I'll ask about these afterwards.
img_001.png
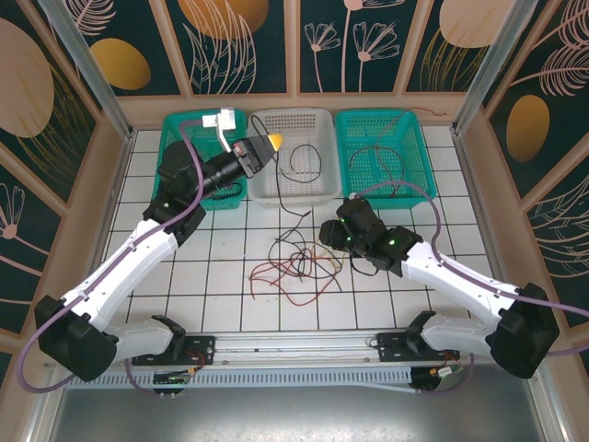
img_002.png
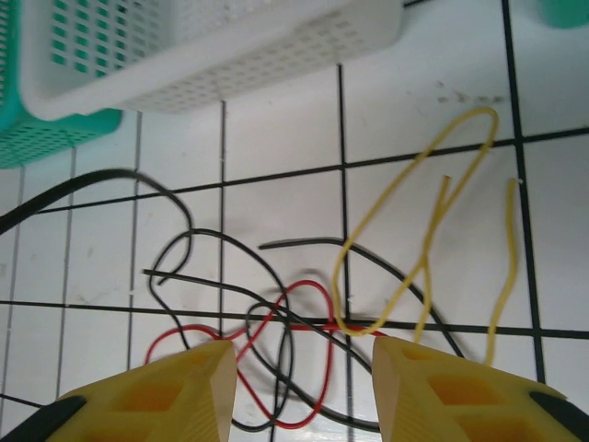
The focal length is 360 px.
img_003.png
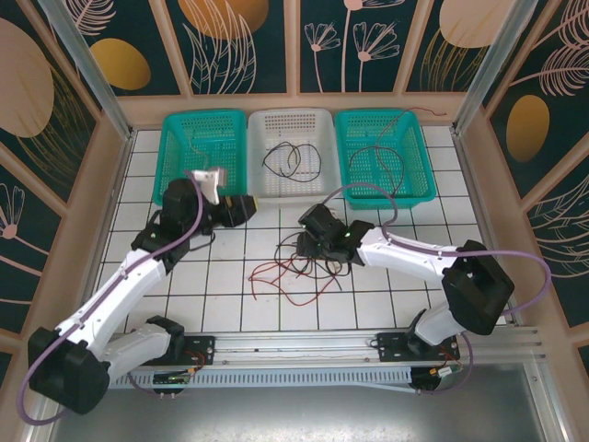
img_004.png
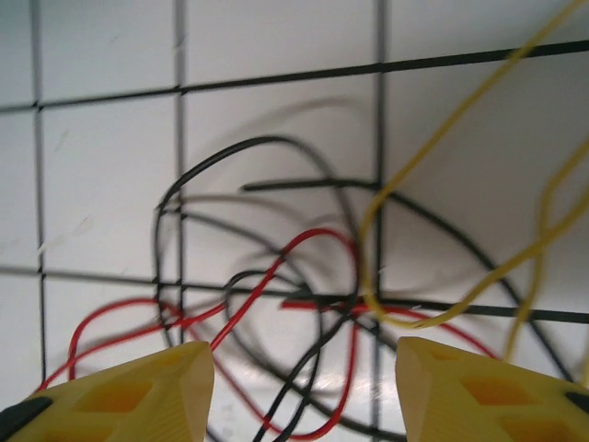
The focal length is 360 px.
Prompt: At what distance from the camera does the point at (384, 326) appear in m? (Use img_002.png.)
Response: 0.215

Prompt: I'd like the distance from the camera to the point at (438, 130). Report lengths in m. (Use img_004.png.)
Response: 0.147

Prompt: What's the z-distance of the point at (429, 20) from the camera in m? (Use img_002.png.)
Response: 0.222

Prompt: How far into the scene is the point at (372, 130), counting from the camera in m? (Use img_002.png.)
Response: 0.232

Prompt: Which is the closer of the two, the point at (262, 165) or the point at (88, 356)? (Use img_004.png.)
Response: point at (262, 165)

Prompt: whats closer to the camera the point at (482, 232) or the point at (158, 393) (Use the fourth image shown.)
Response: point at (158, 393)

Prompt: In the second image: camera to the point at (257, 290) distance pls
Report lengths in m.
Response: 0.259

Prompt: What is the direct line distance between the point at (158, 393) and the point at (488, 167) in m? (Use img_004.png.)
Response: 0.138

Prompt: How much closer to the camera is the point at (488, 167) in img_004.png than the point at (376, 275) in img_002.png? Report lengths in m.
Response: 0.079

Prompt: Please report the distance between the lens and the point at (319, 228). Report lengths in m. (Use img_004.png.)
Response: 0.162

